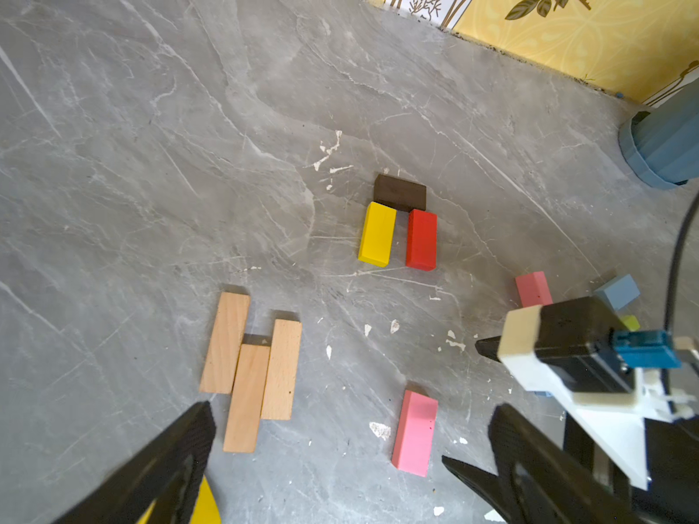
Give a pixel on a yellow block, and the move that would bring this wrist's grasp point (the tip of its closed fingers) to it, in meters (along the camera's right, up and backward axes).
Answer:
(376,233), offset (0.029, 0.076, -0.210)

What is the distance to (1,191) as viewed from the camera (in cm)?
23.7

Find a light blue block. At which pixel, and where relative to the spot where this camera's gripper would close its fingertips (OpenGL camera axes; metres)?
(617, 290), offset (0.347, 0.014, -0.286)

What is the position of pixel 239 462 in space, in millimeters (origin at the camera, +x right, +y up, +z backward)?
(-89, -152, -241)

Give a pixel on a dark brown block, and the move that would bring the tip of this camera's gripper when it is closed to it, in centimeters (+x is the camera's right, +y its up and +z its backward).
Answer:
(399,193), offset (5.7, 12.1, -23.2)

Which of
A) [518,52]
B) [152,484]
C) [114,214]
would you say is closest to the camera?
[152,484]

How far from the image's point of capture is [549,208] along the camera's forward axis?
0.408 m

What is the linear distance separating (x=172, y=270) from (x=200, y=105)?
0.549 ft

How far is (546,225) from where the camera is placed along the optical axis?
1.306ft

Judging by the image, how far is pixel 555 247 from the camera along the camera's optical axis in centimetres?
39.2

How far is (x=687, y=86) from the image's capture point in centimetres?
42.2

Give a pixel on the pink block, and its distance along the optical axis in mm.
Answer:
[416,433], 268 mm

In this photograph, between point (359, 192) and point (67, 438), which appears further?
point (359, 192)

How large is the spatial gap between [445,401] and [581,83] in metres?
0.575

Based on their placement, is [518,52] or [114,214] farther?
[518,52]

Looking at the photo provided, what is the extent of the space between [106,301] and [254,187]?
0.511ft

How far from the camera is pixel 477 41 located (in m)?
0.477

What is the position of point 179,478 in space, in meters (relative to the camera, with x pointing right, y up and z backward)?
(-0.049, -0.059, -0.086)

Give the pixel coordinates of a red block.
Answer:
(420,239)

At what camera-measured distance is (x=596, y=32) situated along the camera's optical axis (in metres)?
0.472

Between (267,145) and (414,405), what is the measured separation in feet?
0.937

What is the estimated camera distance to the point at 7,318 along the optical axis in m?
0.220
